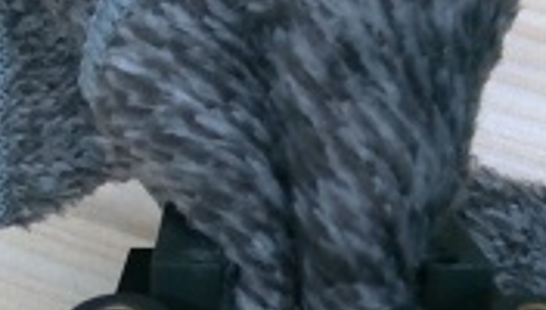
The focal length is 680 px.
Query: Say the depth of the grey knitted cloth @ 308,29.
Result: approximately 7.3 centimeters
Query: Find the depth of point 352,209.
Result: approximately 7.4 centimeters
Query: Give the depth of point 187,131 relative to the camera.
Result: approximately 7.9 centimeters
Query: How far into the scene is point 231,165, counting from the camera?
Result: approximately 7.9 centimeters
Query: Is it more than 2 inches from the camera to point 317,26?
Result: yes
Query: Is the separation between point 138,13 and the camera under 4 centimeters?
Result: no
